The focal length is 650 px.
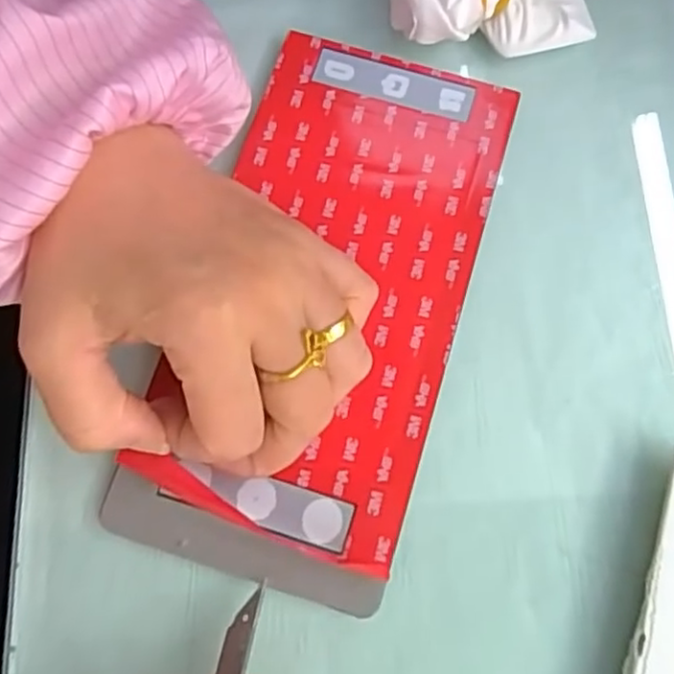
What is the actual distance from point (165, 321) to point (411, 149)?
11.6 cm

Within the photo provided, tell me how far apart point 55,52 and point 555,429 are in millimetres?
216

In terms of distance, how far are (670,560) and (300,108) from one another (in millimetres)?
209

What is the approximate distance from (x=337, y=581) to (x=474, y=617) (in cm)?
5.0

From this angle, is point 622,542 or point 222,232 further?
point 622,542

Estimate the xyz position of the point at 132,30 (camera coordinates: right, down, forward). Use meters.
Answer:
(-0.072, -0.110, 0.223)

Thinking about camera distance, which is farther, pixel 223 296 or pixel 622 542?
pixel 622 542

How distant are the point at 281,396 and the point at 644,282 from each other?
14.4 cm

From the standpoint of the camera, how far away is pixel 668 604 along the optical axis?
0.22 metres

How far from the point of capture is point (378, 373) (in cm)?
24.4

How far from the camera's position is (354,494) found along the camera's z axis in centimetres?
24.4

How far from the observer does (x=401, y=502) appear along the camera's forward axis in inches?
9.54

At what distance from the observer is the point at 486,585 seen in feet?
0.81

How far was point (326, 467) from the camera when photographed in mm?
246

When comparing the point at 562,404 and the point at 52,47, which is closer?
the point at 52,47

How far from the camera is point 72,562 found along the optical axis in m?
0.26

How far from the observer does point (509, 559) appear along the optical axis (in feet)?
0.81

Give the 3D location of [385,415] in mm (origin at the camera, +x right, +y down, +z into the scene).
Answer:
(20, 25, 244)

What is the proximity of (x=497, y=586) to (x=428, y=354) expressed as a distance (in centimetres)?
8.2

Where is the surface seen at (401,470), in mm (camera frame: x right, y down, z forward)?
(25, 43, 243)

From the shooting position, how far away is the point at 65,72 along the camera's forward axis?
210 millimetres
